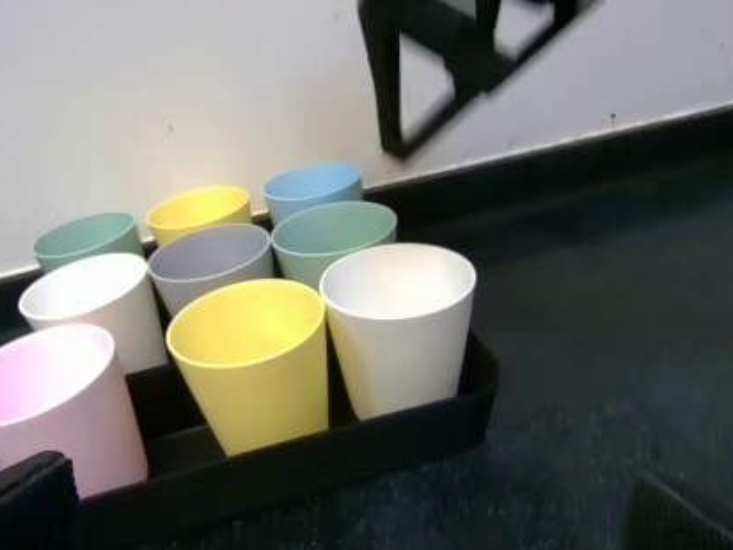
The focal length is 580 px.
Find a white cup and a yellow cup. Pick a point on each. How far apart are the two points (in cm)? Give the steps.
White cup: pixel (396, 290), depth ≈ 30.8 cm
Yellow cup: pixel (247, 343), depth ≈ 31.2 cm
Offset in the image plane ≈ 8.5 cm
Depth offset = 31.2 − 30.8 = 0.4 cm
Total distance = √(offset in the image plane² + depth offset²) = √(8.5² + 0.4²) = 8.5 cm
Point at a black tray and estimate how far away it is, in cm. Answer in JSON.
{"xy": [208, 487], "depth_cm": 27.2}
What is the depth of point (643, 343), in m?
0.351
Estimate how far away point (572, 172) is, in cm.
52.6
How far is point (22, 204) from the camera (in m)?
0.460
